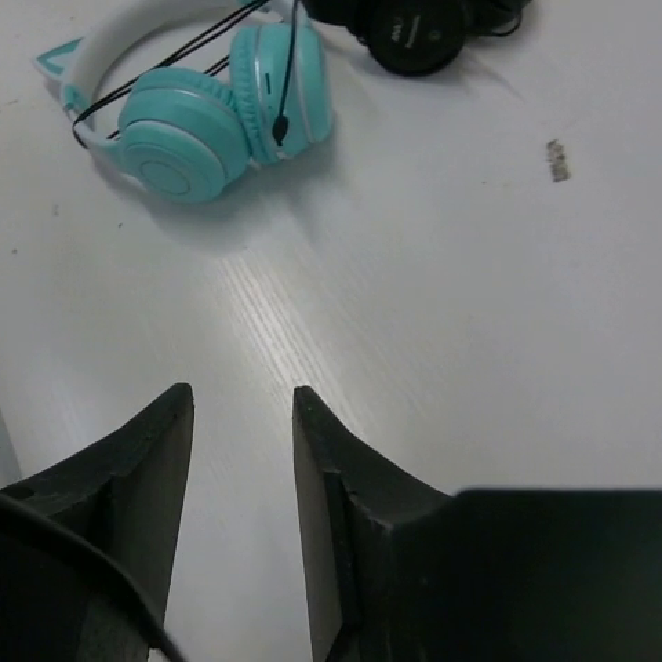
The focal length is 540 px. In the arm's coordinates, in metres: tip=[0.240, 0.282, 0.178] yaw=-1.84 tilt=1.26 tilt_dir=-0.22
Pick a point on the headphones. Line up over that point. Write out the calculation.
Headphones: at (189, 134)
Spot straight below the gripper: (298, 472)
Offset right in the image ≈ -0.051 m
Offset up in the image ≈ 0.177 m
Image right, in the arm's axes = (cos(yaw), sin(yaw)) = (cos(-1.84), sin(-1.84)) = (-0.266, -0.964)
Image up, in the arm's axes = (-sin(yaw), cos(yaw)) = (0.964, -0.266)
Move = offset right × image right + offset up × image up = -0.051 × (-0.266, -0.964) + 0.177 × (0.964, -0.266) = (0.184, 0.002) m
Goal = tip + move = (0.240, 0.282) + (0.184, 0.002) = (0.424, 0.284) m
Length of the move = √(0.184² + 0.002²) = 0.184 m
Lined up before the move (within 0.02 m)? 0.184 ≥ 0.02, so no
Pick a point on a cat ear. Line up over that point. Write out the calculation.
Cat ear: at (51, 62)
Spot straight below the gripper: (298, 472)
Offset right in the image ≈ -0.178 m
Offset up in the image ≈ 0.298 m
Image right, in the arm's axes = (cos(yaw), sin(yaw)) = (cos(-1.84), sin(-1.84)) = (-0.266, -0.964)
Image up, in the arm's axes = (-sin(yaw), cos(yaw)) = (0.964, -0.266)
Move = offset right × image right + offset up × image up = -0.178 × (-0.266, -0.964) + 0.298 × (0.964, -0.266) = (0.335, 0.092) m
Goal = tip + move = (0.240, 0.282) + (0.335, 0.092) = (0.575, 0.374) m
Length of the move = √(0.335² + 0.092²) = 0.347 m
Lined up before the move (within 0.02 m)? 0.347 ≥ 0.02, so no
